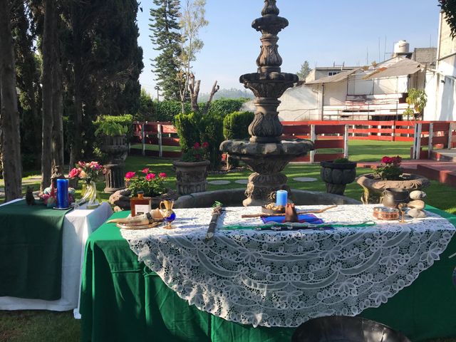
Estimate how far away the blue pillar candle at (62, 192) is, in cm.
377.9
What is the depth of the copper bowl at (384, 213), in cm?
307.2
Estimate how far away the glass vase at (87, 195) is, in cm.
401.6
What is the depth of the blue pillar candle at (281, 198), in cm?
343.4
